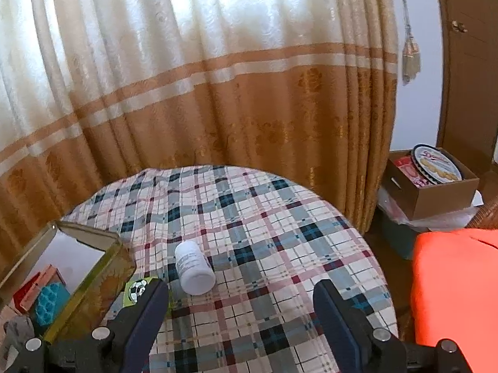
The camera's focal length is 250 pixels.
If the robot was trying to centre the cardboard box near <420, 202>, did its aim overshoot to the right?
no
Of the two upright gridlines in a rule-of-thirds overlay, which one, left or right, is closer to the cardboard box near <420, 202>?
right
